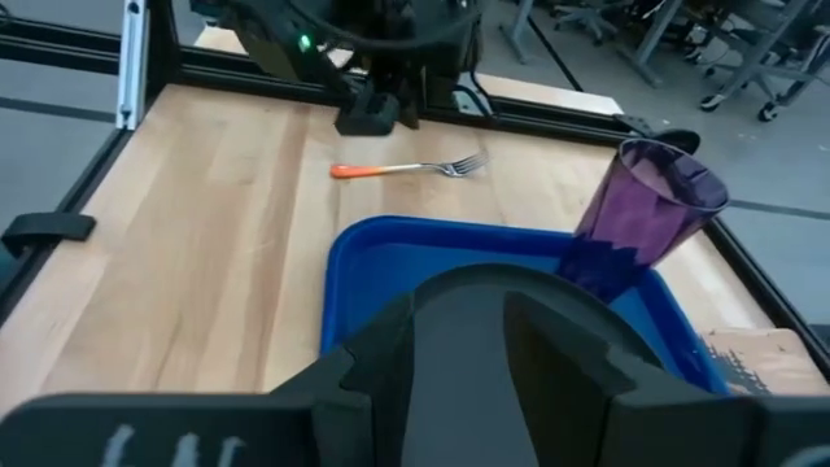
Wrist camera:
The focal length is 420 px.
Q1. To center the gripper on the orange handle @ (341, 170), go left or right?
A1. Left, as far as I can tell.

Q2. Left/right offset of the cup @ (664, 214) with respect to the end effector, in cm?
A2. For the cup @ (664, 214): 17.3 centimetres right.

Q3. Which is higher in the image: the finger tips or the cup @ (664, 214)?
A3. In the image, the cup @ (664, 214) appears higher than the finger tips.

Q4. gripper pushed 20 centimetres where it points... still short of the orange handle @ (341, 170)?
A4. Yes

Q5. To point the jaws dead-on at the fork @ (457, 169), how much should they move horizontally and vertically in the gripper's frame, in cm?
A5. It's 3.9 centimetres right and 5.2 centimetres down in the gripper's frame.

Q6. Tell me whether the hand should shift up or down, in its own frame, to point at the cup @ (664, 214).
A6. For pointing at the cup @ (664, 214), the required vertical shift in the end effector's frame is down.

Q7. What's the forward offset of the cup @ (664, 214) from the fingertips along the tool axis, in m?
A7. 0.199 metres along the approach axis.

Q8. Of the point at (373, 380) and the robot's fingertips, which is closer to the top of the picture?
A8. The robot's fingertips are closer to the top edge than the point at (373, 380).

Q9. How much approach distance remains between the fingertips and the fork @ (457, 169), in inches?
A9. 16.9 inches from the fingertips.

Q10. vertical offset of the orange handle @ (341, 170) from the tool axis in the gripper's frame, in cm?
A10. It's 4.3 centimetres down in the gripper's frame.

